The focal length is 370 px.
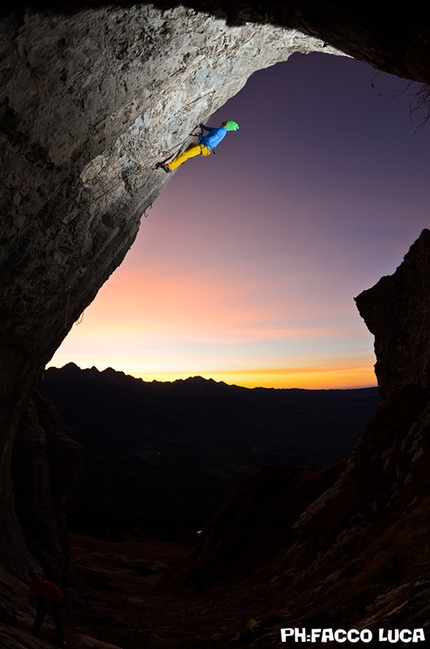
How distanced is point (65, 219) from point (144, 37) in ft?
17.3

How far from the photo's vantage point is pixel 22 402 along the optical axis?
1614 centimetres

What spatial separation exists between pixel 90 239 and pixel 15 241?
344 cm

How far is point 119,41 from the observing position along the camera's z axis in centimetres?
764

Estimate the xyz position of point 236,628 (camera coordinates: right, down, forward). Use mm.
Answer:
(722, 10205, 12359)

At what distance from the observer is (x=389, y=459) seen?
17.8 meters

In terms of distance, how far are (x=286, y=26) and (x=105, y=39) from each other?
4614 millimetres

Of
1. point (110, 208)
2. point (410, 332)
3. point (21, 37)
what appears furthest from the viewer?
point (410, 332)

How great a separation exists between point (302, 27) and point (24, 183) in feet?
24.1

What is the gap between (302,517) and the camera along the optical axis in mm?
21781

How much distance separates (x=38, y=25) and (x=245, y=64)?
301 inches

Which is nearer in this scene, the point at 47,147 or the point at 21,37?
the point at 21,37

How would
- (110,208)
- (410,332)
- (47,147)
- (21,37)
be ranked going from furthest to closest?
(410,332) > (110,208) > (47,147) > (21,37)

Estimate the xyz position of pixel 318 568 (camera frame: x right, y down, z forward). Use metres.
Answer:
(4.37, 10.31, 15.56)

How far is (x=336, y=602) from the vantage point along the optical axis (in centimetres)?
932

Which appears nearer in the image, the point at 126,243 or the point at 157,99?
the point at 157,99

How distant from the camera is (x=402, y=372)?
20.5 metres

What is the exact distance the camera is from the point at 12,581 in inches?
458

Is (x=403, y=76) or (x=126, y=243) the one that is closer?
(x=403, y=76)

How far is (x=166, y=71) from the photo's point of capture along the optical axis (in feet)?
30.9

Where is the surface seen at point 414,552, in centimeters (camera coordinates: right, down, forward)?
(499, 570, 920)

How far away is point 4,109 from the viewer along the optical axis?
674cm

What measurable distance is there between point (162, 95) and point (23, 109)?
14.7 feet
